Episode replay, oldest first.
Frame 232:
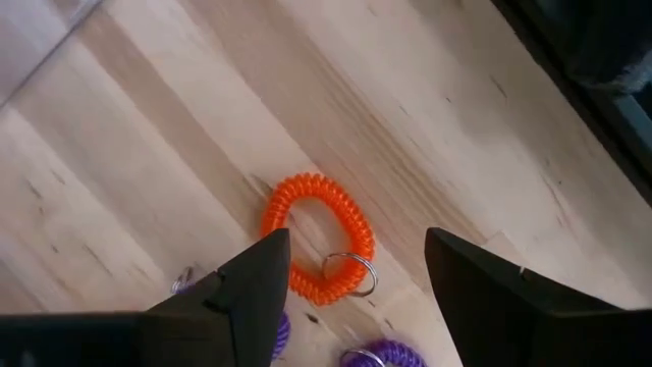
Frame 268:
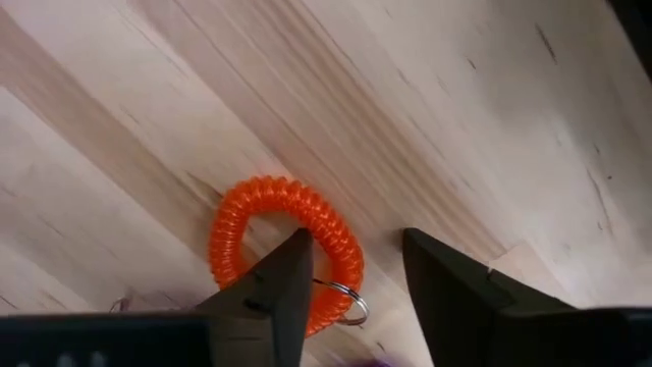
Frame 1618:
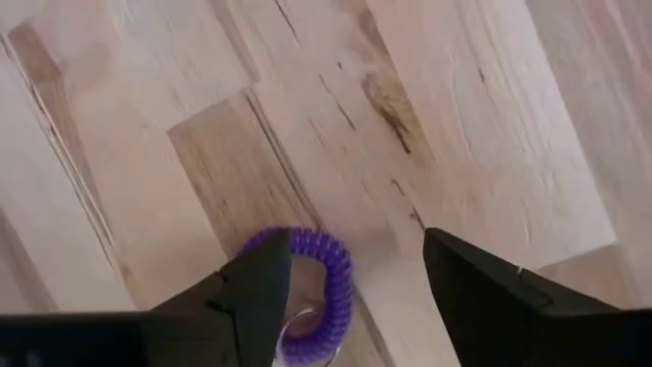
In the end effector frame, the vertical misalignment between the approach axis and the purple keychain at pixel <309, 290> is 3 centimeters down.
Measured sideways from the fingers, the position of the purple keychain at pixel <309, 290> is 2 centimeters to the left.
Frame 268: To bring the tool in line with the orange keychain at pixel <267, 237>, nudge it left.
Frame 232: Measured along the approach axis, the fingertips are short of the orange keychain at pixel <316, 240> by 4 centimeters.
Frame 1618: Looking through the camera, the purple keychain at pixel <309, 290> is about 13 centimeters away.
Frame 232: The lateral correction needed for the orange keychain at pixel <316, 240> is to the left.
